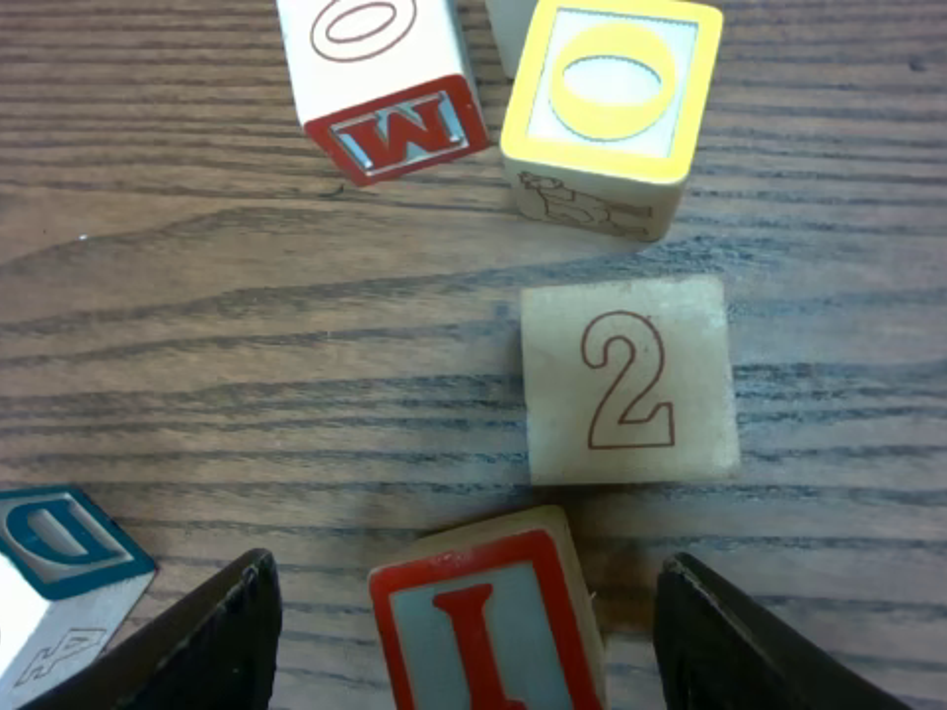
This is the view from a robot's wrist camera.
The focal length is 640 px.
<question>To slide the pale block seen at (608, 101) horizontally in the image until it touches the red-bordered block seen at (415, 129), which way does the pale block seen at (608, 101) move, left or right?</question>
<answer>left</answer>
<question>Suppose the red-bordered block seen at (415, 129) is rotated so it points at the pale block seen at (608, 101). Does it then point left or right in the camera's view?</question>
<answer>right</answer>
